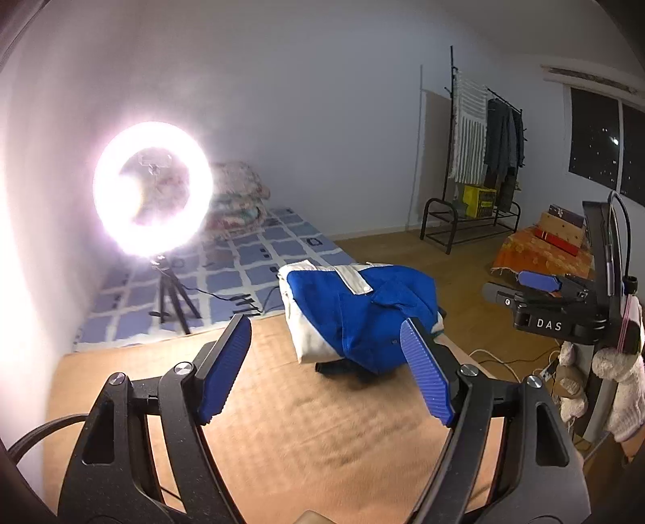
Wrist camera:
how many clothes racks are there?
just one
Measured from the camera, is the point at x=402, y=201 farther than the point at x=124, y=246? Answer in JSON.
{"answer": true}
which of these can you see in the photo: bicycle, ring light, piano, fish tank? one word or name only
ring light
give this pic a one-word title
laundry
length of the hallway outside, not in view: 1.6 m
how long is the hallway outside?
the hallway is 1.6 m long.
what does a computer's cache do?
it keeps often-used data close by so the computer can get to it faster.
